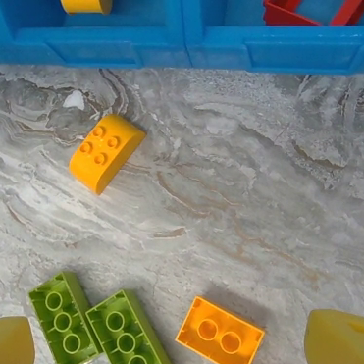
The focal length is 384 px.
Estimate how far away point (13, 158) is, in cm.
34.0
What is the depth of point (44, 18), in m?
0.333
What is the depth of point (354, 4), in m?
0.258
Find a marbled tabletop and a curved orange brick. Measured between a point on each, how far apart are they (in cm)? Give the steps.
Marbled tabletop: pixel (320, 195), depth ~ 26.7 cm
Curved orange brick: pixel (106, 152), depth ~ 29.5 cm
Offset across the image ~ 15.7 cm
Depth offset = 29.5 - 26.7 = 2.8 cm
Total distance = sqrt(offset across the image**2 + depth offset**2) = sqrt(15.7**2 + 2.8**2) = 15.9 cm
